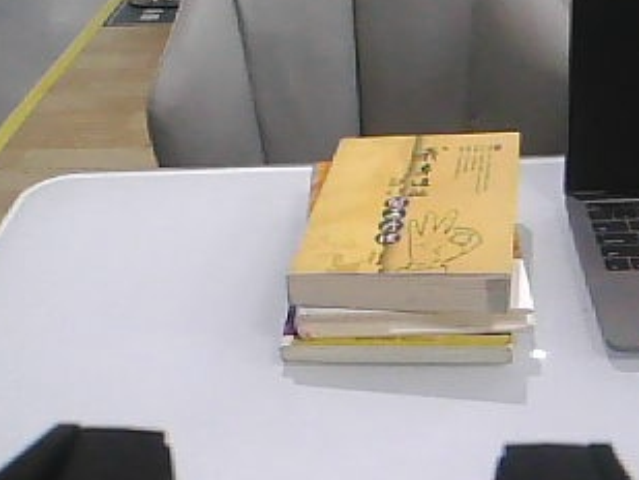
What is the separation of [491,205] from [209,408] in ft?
0.783

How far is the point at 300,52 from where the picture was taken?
1.169 m

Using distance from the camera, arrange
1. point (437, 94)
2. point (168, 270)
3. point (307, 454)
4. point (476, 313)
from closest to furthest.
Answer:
point (307, 454)
point (476, 313)
point (168, 270)
point (437, 94)

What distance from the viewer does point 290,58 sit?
3.829 ft

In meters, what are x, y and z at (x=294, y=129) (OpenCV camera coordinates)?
(-0.029, -0.130, 1.194)

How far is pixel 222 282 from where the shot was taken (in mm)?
774

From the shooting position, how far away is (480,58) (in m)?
1.140

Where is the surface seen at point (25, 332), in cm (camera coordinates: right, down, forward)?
(-21.1, 6.6, 73.4)

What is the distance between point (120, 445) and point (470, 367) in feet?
1.871

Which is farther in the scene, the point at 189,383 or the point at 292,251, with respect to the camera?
the point at 292,251

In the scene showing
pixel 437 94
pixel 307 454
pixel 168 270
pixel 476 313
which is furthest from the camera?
pixel 437 94

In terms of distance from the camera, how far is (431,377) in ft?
2.159

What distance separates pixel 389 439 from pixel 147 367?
181 mm

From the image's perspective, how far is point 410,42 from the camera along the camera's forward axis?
1165 mm

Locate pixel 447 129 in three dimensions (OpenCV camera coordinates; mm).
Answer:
(151, -130, 1191)

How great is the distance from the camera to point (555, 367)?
656 mm

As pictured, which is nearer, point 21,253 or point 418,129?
point 21,253

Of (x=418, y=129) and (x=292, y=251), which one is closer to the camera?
(x=292, y=251)

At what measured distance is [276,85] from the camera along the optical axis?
117.2cm

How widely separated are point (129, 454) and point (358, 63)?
1117mm

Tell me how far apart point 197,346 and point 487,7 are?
1.961ft

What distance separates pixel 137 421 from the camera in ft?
2.110

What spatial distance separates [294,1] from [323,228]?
0.515m
